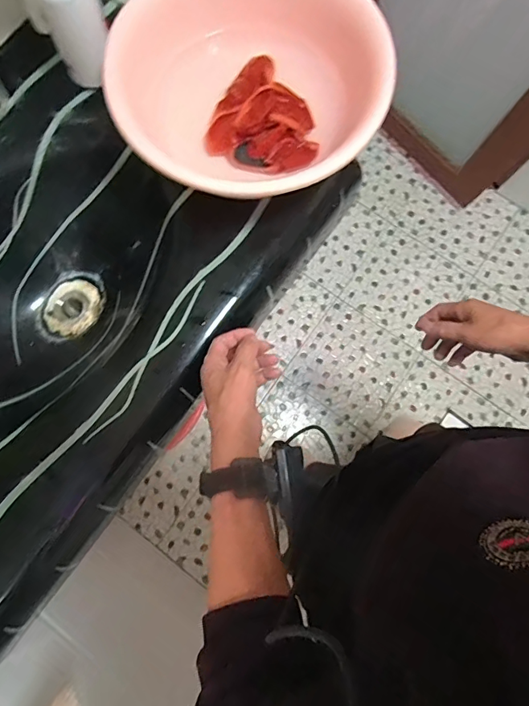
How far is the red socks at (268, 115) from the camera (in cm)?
57.6
